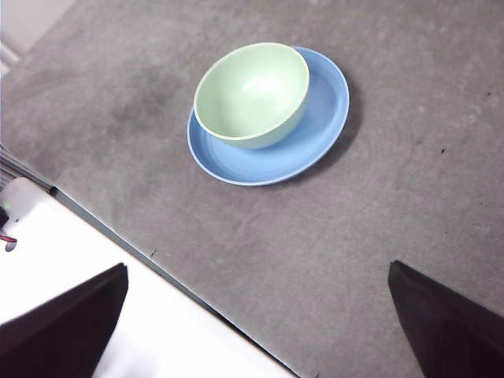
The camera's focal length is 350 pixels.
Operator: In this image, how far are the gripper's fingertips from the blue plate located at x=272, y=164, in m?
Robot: Close to 0.285 meters.
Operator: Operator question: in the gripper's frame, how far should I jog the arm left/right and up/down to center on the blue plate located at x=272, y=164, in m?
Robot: Move 0.015 meters right and 0.049 meters down.
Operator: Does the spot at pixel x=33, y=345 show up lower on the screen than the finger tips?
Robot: Yes.
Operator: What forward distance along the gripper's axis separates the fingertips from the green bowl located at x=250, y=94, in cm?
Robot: 35.6 centimeters in the pointing direction.
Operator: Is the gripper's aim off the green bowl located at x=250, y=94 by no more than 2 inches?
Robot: Yes
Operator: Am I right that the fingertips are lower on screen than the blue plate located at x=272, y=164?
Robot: Yes.
